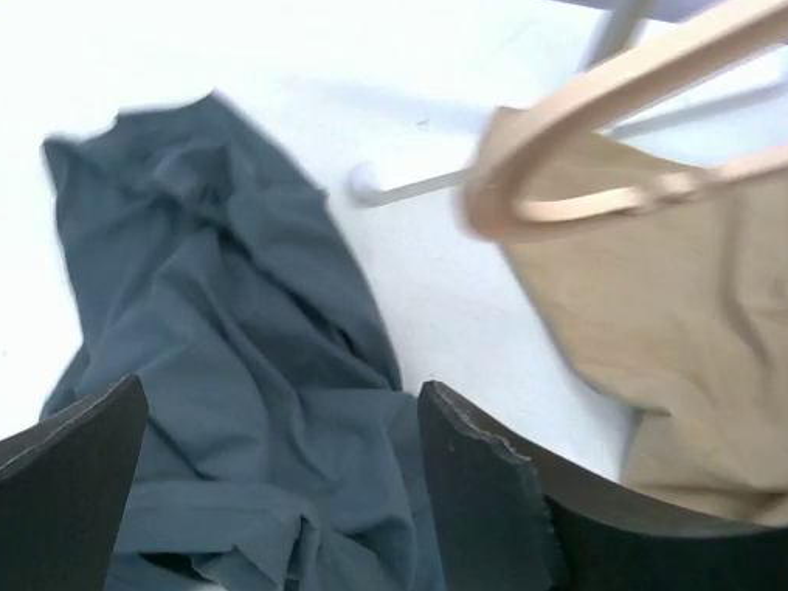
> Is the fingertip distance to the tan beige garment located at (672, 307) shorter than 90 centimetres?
Yes
